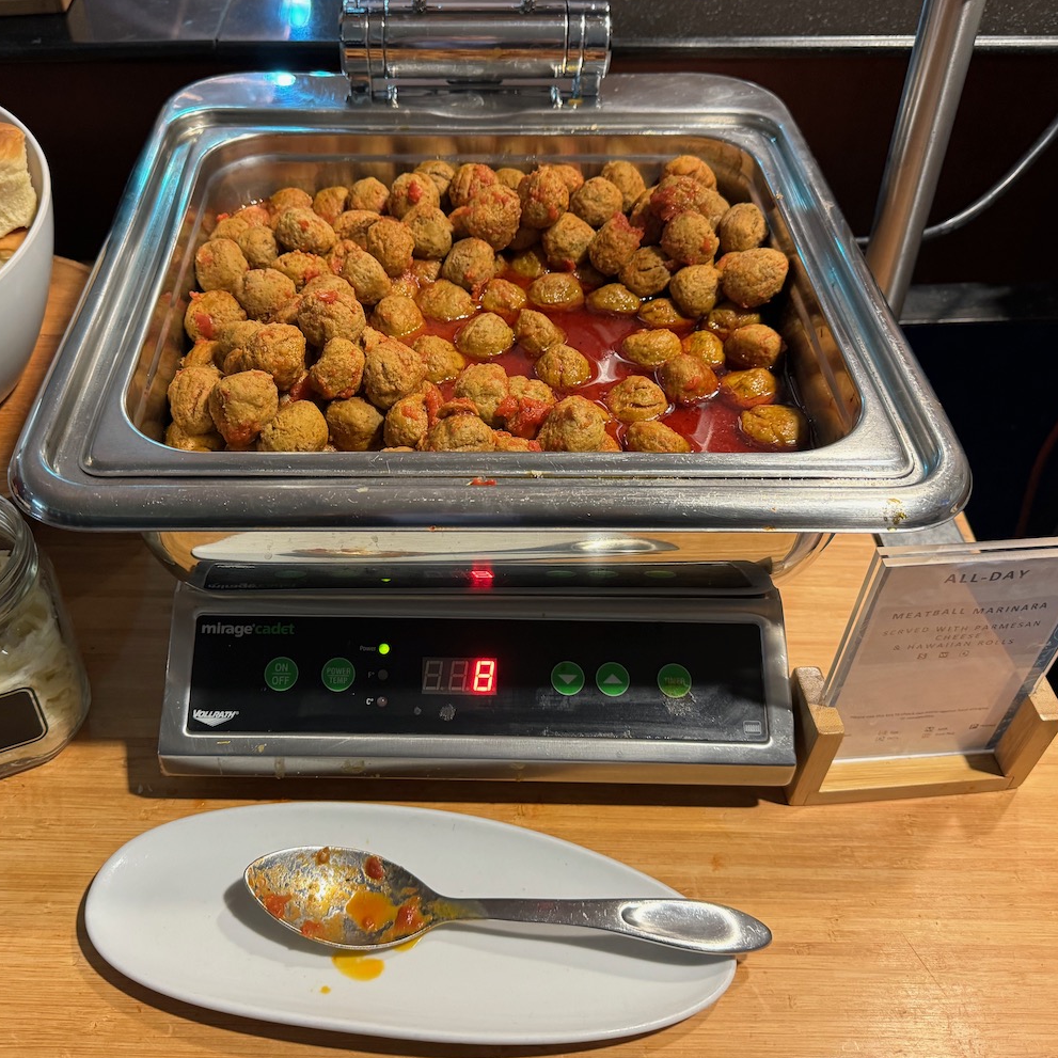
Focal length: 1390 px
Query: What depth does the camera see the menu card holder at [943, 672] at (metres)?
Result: 0.700 metres
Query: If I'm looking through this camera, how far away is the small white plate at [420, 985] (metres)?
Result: 0.670 metres
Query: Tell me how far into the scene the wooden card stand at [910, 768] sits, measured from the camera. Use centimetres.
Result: 74.0 centimetres
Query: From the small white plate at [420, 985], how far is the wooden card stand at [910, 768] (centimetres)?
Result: 28.4 centimetres
